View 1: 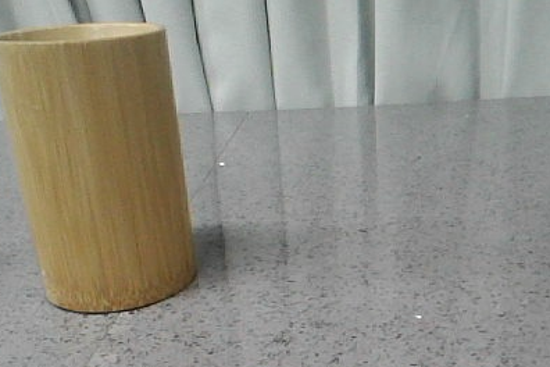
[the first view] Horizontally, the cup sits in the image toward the left.
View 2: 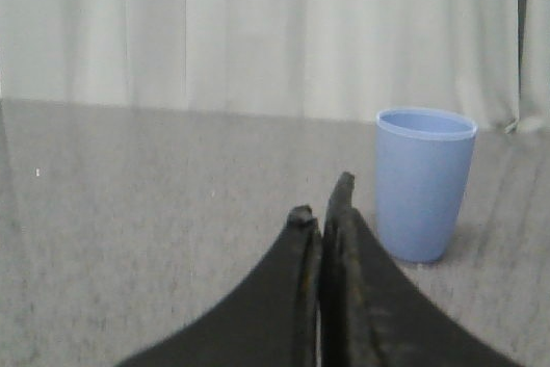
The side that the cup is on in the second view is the right.
